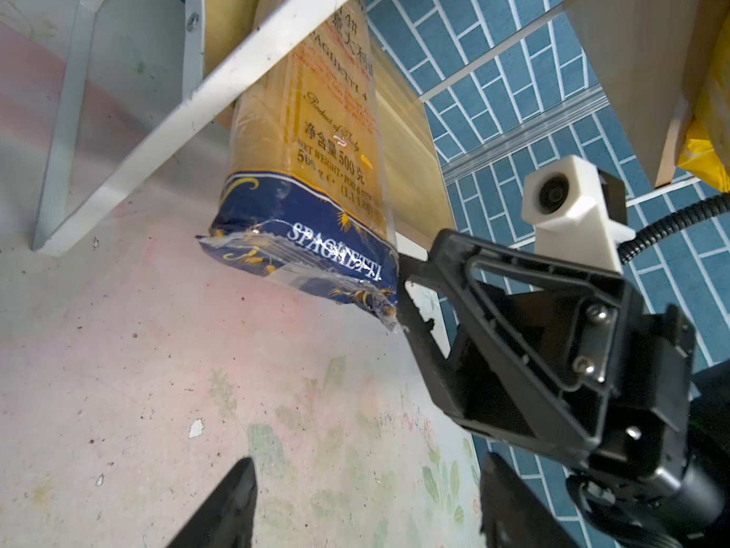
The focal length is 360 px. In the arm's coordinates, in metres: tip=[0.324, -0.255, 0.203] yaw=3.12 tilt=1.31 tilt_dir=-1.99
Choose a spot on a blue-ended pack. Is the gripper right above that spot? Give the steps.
Blue-ended pack: at (312, 147)
Where the gripper would land: (49, 512)
Offset right in the image ≈ -0.031 m (measured parallel to the ground, though from here the point appears right of the landing spot)
Offset up in the image ≈ 0.094 m
Image right, in the arm's axes = (cos(yaw), sin(yaw)) = (cos(3.12), sin(3.12)) = (-1.000, 0.022)
Image up, in the arm's axes = (-sin(yaw), cos(yaw)) = (-0.022, -1.000)
Move = offset right × image right + offset up × image up = -0.031 × (-1.000, 0.022) + 0.094 × (-0.022, -1.000) = (0.029, -0.095) m
Target = tip + move = (0.324, -0.255) + (0.029, -0.095) = (0.353, -0.350) m
Distance to move = √(0.029² + (-0.095)²) = 0.099 m
Lined up (within 0.02 m)? 0.099 ≥ 0.02, so no
